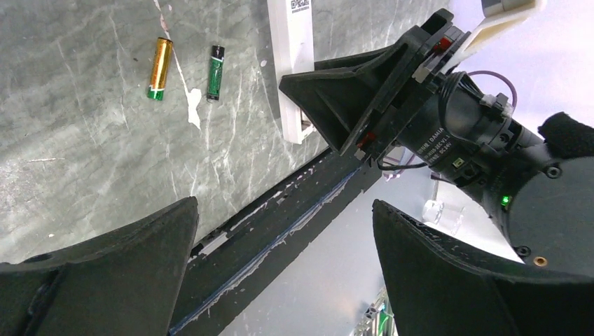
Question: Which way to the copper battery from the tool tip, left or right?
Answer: left

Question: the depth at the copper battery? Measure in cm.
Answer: approx. 20.8 cm

